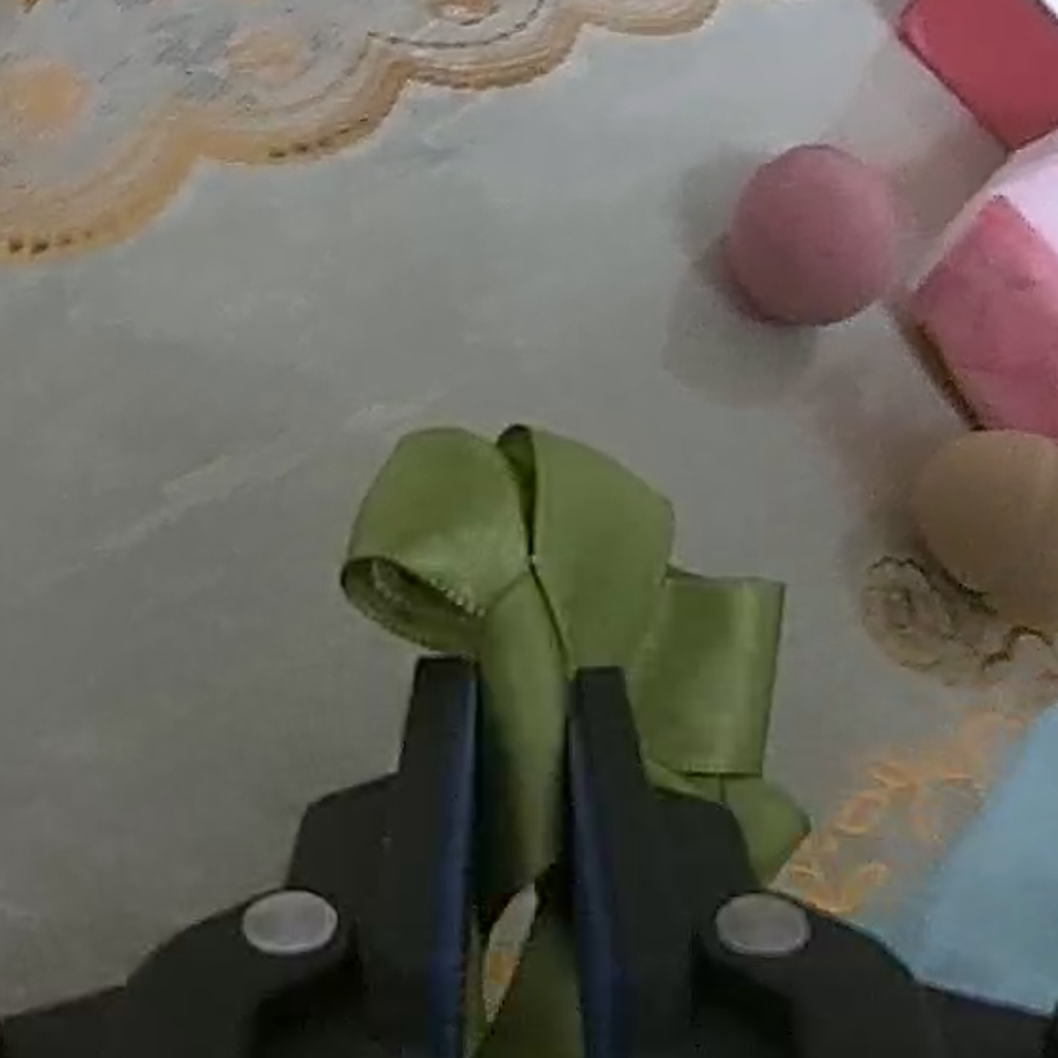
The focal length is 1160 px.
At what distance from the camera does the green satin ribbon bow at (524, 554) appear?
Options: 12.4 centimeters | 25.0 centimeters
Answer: 12.4 centimeters
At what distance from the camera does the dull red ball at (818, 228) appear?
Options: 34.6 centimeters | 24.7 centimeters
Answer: 24.7 centimeters
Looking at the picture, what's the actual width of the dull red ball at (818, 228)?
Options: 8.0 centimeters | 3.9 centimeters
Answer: 3.9 centimeters
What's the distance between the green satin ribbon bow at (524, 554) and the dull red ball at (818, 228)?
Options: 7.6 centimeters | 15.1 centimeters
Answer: 15.1 centimeters
